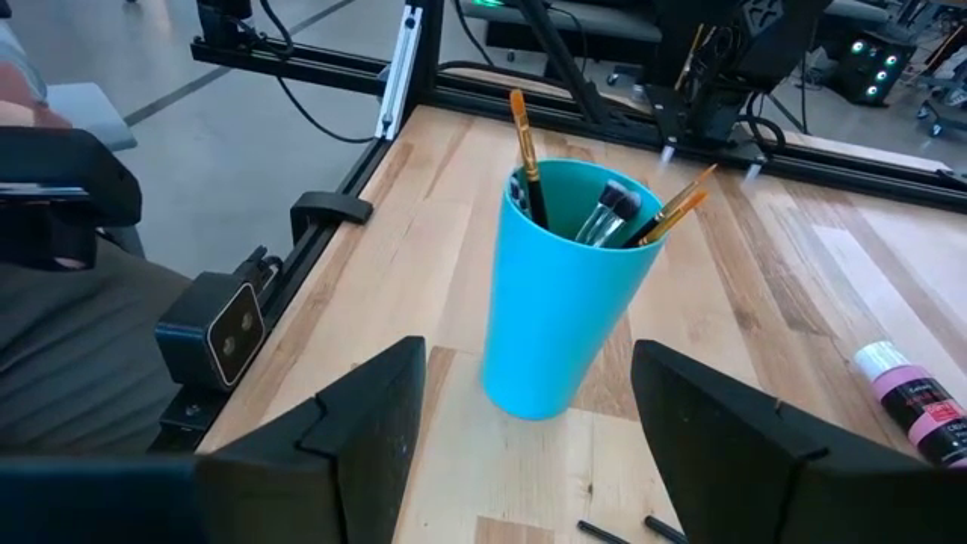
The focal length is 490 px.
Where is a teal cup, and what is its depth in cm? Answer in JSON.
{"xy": [565, 284], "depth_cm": 21.2}
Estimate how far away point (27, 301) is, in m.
0.45
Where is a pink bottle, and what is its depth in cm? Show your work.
Position in the image: (925, 410)
Opposite edges: (898, 423), (937, 383)
Size in pixels = sqrt((937 - 898)^2 + (423 - 383)^2) = 56 px
True size ≈ 3.4 cm
Distance = focal length * true size / size in pixels = 490 * 3.4 / 56 = 29.8 cm
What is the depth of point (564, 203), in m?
0.26
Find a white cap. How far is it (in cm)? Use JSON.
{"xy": [878, 357], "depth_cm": 33.4}
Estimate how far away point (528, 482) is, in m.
0.25
